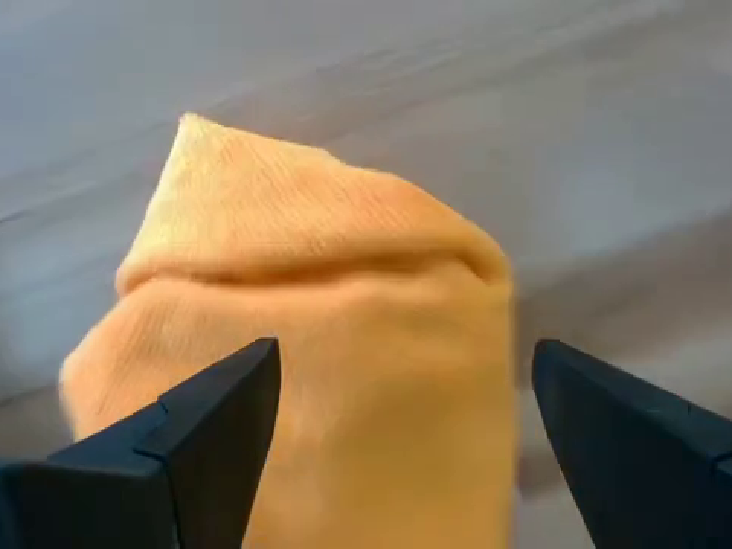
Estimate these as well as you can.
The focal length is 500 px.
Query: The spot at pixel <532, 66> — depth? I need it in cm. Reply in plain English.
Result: From the lens, the spot at pixel <532, 66> is about 17.0 centimetres away.
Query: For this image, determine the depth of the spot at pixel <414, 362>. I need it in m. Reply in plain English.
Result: The spot at pixel <414, 362> lies at roughly 0.148 metres from the camera.
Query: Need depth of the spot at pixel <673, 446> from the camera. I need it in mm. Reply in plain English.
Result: The estimated depth of the spot at pixel <673, 446> from the camera is 65 millimetres.
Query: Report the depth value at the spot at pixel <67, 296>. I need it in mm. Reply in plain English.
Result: The z-distance from the camera to the spot at pixel <67, 296> is 188 millimetres.
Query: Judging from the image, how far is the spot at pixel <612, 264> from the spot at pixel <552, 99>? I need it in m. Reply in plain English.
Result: The distance of the spot at pixel <612, 264> from the spot at pixel <552, 99> is about 0.063 metres.
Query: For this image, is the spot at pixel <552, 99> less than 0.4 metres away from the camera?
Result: yep
